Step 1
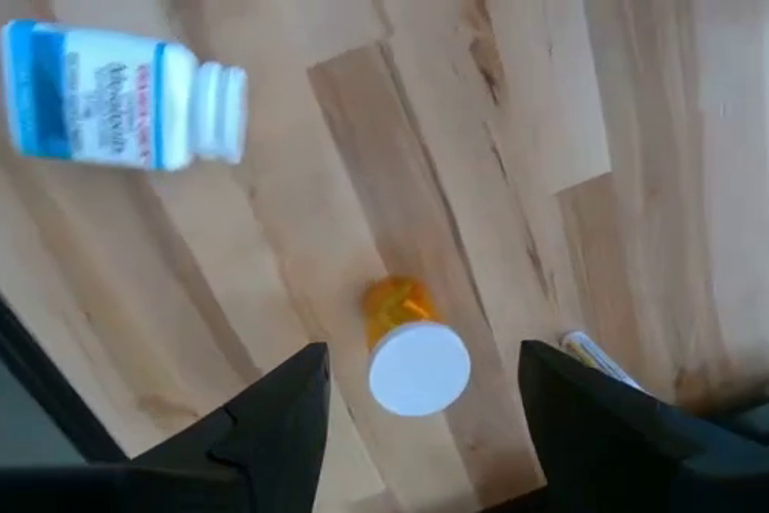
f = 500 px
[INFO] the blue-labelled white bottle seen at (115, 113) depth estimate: 184 mm
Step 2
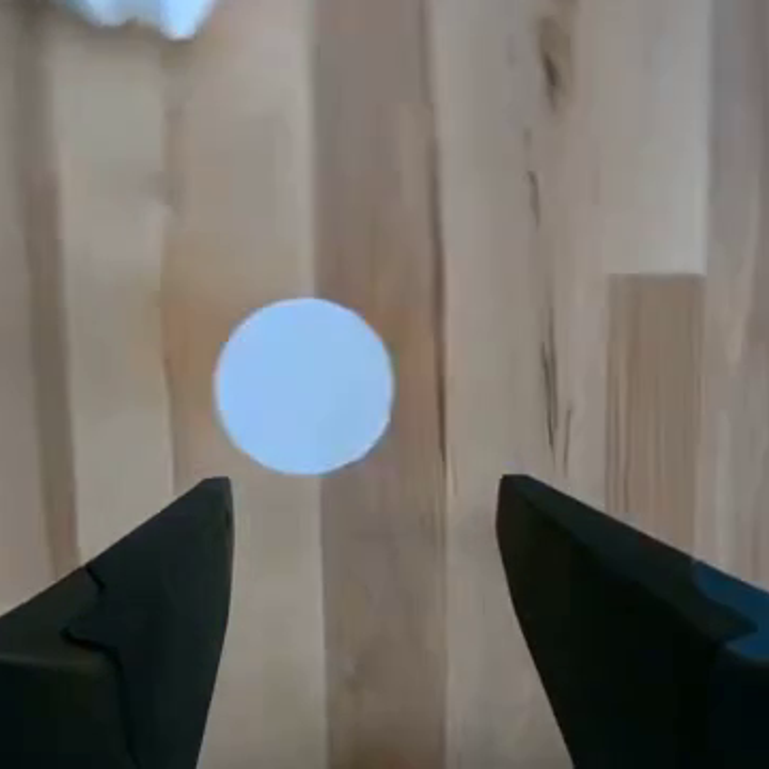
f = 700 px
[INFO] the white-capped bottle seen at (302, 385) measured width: 45 mm
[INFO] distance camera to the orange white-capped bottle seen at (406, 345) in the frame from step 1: 209 mm
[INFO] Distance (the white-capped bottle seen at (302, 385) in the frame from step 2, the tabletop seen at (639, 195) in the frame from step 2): 142 mm
